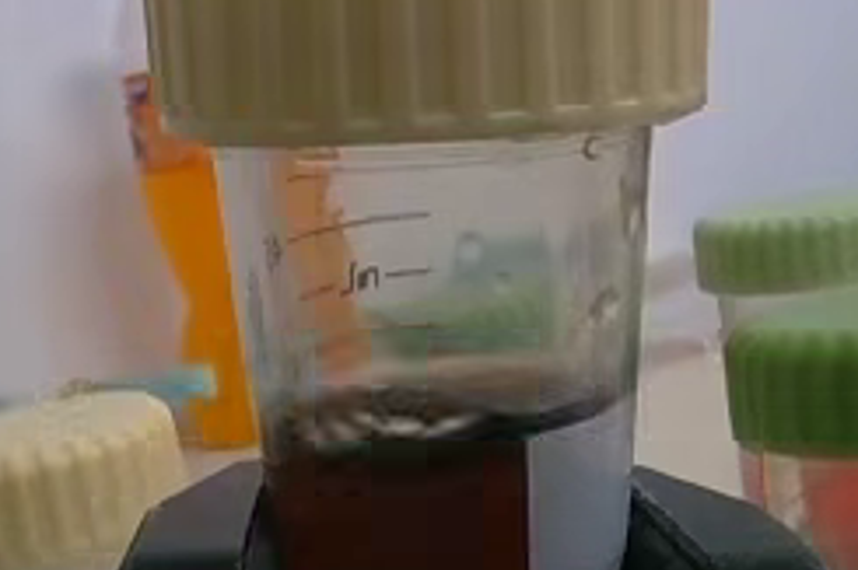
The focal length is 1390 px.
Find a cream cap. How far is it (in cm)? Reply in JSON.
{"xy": [520, 15], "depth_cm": 7.2}
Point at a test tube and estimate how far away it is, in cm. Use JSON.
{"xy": [467, 68], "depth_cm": 7.2}
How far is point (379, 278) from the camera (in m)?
0.079
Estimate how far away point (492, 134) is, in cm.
7.4
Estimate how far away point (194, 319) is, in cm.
65.2
